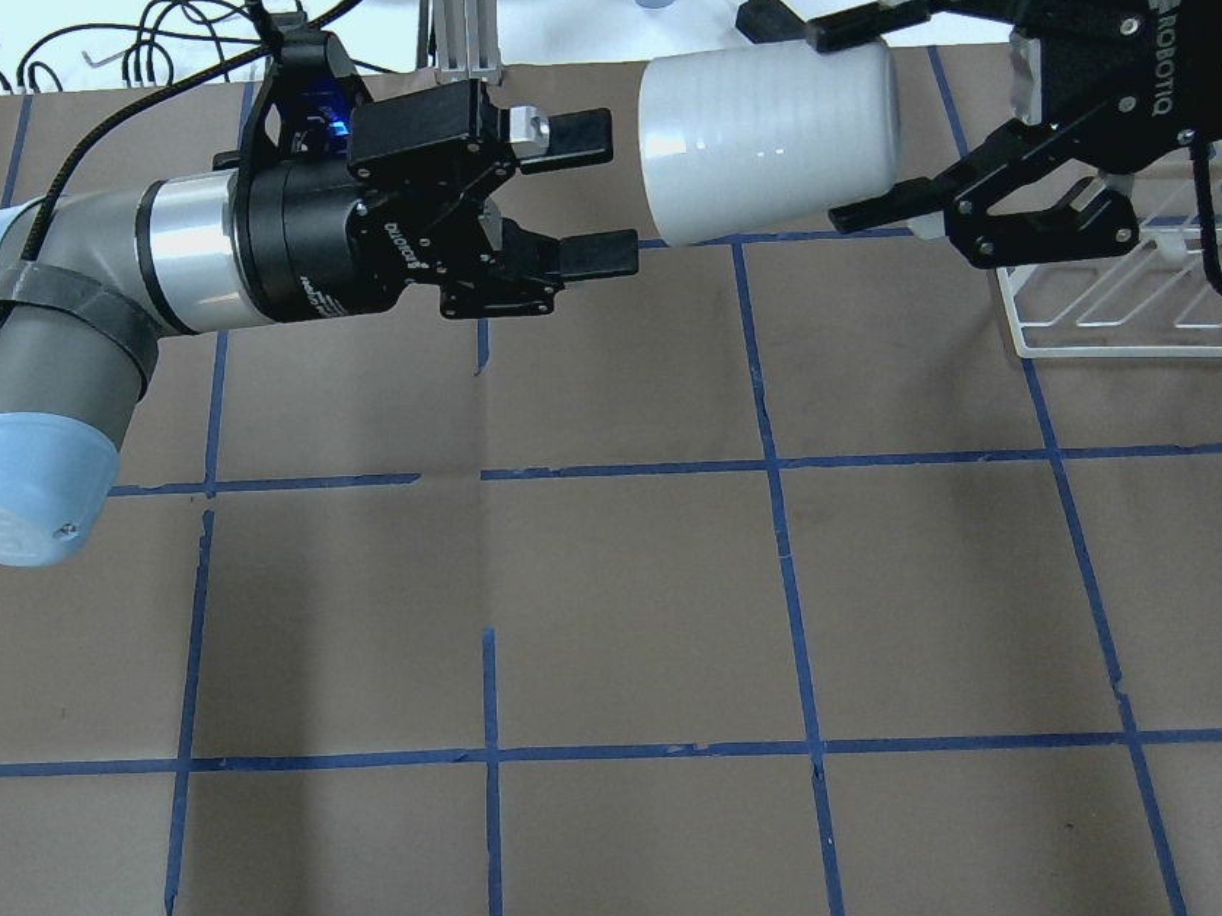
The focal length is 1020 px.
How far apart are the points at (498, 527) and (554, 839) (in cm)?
25.4
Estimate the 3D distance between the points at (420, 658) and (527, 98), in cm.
60.2
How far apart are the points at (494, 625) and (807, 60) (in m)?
0.547
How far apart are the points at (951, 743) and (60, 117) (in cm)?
104.5
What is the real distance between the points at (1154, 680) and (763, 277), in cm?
45.8
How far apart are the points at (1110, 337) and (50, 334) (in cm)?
88.7
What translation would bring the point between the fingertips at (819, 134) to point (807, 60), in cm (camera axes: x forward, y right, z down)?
-2.0, -1.1, -1.9
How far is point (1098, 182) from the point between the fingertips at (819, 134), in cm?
10.4
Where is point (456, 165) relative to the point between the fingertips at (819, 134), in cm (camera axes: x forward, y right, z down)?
4.9, -13.5, -0.4
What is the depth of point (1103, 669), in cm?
79.3
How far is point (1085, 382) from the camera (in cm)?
88.9
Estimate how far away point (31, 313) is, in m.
0.452
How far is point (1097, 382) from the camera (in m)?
0.888
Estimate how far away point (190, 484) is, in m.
0.899
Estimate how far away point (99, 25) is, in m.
1.248
